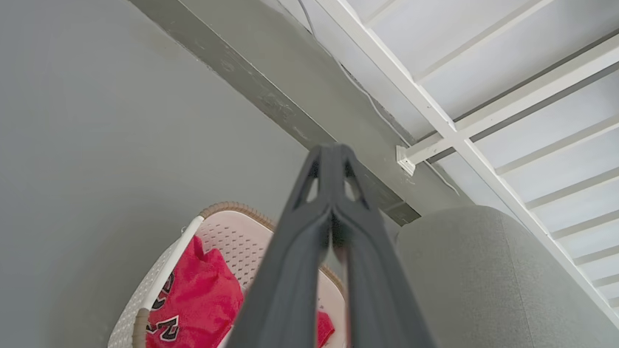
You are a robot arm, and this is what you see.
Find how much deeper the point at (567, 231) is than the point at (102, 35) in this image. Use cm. 56.7 centimetres
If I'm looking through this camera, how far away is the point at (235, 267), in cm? 56.1 centimetres
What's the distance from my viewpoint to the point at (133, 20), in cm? 63.2 centimetres
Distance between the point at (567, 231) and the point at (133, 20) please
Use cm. 134.2 centimetres
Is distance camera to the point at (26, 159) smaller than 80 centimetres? yes
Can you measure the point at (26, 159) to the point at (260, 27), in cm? 53.0 centimetres
